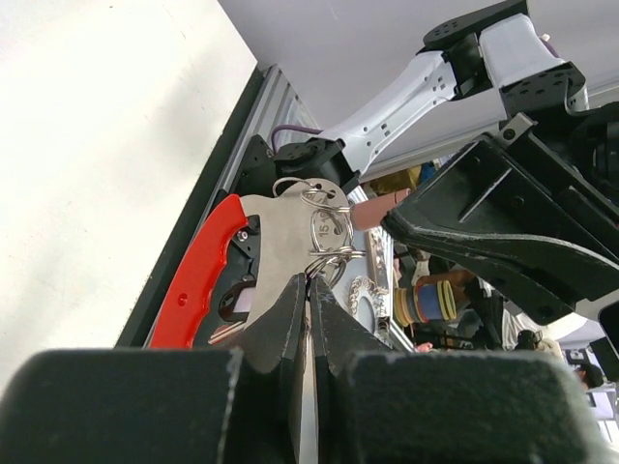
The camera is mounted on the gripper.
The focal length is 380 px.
Input: Using depth, how far is pixel 542,190 from pixel 203,198 in cm?
Output: 37.0
Input: Quick one: depth of pixel 542,190 in cm?
Output: 19.2
Input: pixel 343,209 vs pixel 429,318, which is further away
Output: pixel 429,318
Input: Checking: how far is pixel 71,75 from my camera right now in cm?
Output: 34.0
Input: What's the spatial distance between pixel 343,209 and pixel 73,17 in cm?
Output: 36.5
Input: how far away is pixel 325,46 from the camera in this shot
Measure in cm.
Output: 66.6
Input: the depth at pixel 73,17 in cm?
Output: 35.6
